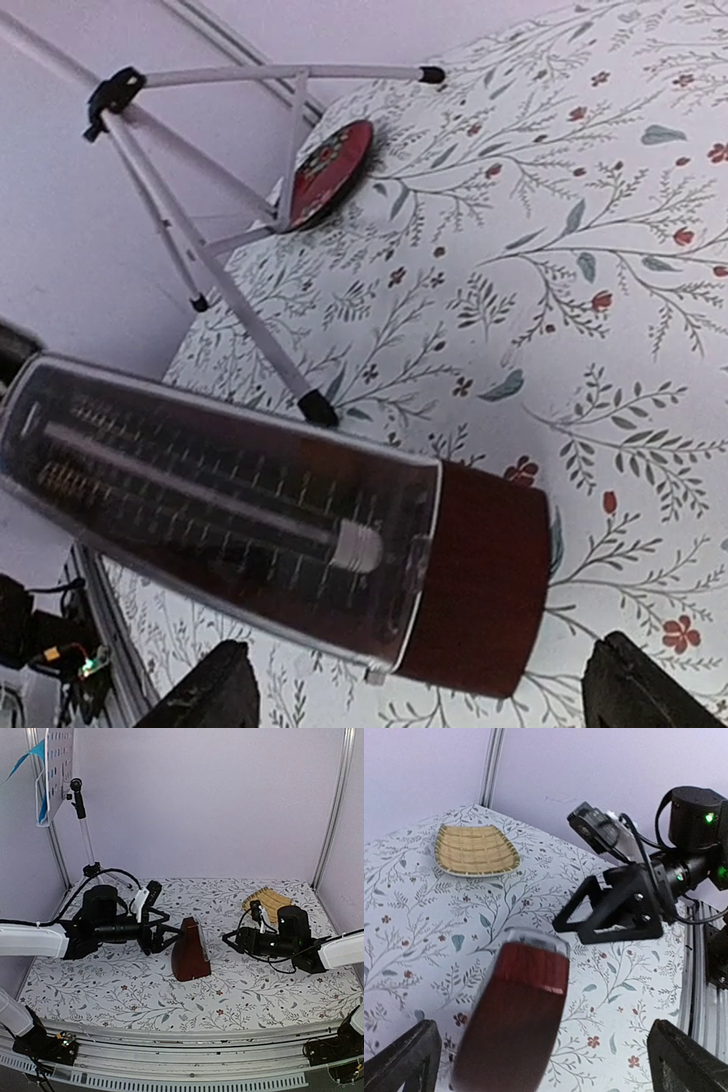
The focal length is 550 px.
**Question:** Compute the lateral displacement of the music stand at 217,272 from the center of the fingertips. Tell me briefly.
**Answer:** 133 mm to the left.

**Question:** Please report the left/right offset of the metronome at 264,526 from the gripper. Tell me briefly.
**Answer:** Probably 45 mm to the left.

**Question:** Please tell me how far I should go up or down in the gripper's frame to center on the music stand at 217,272. Answer in a sentence.
**Answer:** Jog 6 mm up.

**Question:** From the fingertips, how far forward (along the gripper axis) is the metronome at 264,526? Tell me briefly.
**Answer:** Approximately 60 mm.

